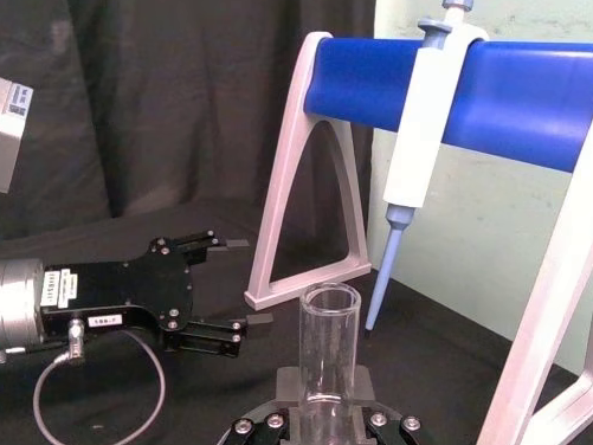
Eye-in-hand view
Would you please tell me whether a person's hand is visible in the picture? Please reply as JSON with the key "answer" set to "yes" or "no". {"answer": "no"}
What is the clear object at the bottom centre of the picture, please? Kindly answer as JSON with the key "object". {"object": "glass tube"}
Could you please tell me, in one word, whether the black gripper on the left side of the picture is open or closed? Open
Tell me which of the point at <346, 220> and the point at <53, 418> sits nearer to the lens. point at <53, 418>
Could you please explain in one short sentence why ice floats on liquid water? Ice floats because it is less dense than liquid water.
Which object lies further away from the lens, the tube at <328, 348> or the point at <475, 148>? point at <475, 148>
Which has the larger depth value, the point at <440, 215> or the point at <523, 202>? point at <440, 215>
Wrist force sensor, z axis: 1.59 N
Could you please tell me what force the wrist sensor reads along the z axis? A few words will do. 1.59 N along z
